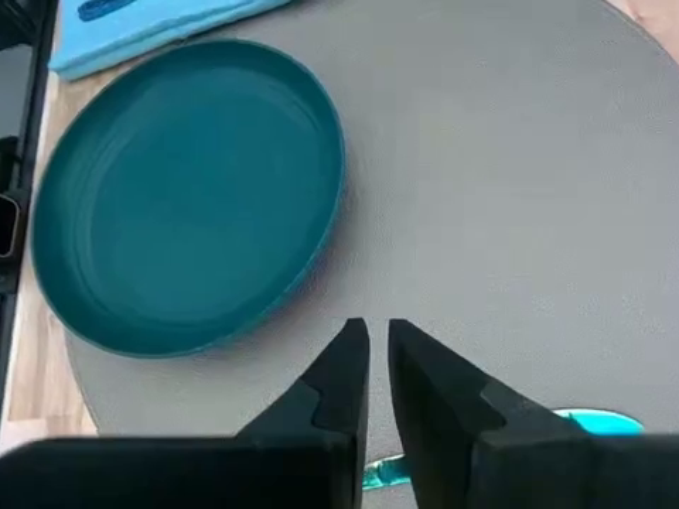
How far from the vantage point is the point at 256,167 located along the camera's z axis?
279mm

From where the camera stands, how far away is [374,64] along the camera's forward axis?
0.962 feet

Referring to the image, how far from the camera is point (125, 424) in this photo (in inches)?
10.12

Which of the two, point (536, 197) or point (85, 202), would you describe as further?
point (85, 202)

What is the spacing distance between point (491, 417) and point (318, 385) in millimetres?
25

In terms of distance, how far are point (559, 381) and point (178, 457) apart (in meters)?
0.217

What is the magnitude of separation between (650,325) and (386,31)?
22.7 centimetres

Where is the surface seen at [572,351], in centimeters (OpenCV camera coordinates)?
(10.9, 4.5, 21.6)

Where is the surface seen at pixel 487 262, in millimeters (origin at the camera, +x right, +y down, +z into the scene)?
(76, 4, 238)

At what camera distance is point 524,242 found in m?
0.237

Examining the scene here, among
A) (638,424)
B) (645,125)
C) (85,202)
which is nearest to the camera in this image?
(638,424)

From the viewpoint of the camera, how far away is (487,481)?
5.4cm

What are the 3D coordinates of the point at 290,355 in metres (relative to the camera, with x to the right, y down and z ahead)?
(-0.027, 0.055, 0.247)

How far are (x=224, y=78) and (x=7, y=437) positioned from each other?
0.262 m

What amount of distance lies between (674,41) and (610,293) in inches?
5.83

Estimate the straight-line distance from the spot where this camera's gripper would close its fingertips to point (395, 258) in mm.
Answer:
144

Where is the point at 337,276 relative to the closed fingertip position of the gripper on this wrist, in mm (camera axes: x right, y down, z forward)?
(-10, -7, 146)

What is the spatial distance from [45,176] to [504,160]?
279mm

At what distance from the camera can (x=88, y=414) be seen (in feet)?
0.870

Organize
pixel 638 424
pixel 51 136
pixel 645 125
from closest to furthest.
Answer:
1. pixel 638 424
2. pixel 645 125
3. pixel 51 136

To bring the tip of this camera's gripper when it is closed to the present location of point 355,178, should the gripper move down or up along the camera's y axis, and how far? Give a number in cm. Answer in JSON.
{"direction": "up", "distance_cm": 6.4}

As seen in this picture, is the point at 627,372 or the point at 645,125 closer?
the point at 627,372

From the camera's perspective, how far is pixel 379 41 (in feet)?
0.978

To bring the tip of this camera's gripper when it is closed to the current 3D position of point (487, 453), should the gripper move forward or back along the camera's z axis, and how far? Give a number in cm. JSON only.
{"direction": "back", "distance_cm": 5.5}

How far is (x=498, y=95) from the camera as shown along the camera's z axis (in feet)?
0.873

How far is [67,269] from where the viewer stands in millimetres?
275
